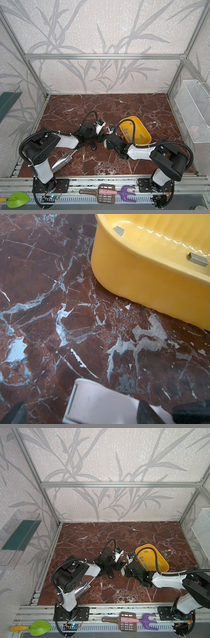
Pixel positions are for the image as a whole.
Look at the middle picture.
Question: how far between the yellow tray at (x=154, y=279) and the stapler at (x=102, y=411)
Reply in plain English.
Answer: Best guess: 106 millimeters.

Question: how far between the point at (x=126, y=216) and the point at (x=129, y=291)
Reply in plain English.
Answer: Best guess: 138 millimeters.

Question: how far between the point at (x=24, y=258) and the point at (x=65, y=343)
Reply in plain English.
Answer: Best guess: 104 millimeters.

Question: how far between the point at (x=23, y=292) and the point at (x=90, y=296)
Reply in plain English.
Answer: Best guess: 68 millimeters.

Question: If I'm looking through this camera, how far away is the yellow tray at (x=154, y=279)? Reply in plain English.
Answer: Approximately 151 millimeters.

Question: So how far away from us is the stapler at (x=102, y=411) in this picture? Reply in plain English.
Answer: Its depth is about 106 millimeters.

